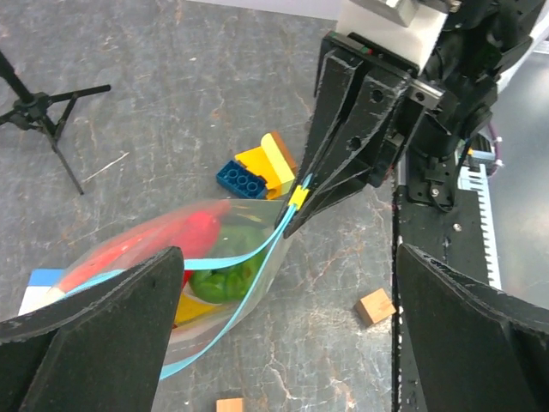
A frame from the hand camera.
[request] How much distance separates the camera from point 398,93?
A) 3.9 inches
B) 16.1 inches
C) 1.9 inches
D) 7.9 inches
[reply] D
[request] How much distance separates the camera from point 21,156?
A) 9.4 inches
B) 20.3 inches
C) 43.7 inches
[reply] B
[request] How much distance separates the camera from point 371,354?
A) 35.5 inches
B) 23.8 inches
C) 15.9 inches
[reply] C
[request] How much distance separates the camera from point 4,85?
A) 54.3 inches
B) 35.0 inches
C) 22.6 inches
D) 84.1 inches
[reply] C
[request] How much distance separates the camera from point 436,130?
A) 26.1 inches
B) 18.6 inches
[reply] B
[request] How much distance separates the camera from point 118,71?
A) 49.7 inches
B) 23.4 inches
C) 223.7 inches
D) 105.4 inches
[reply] B
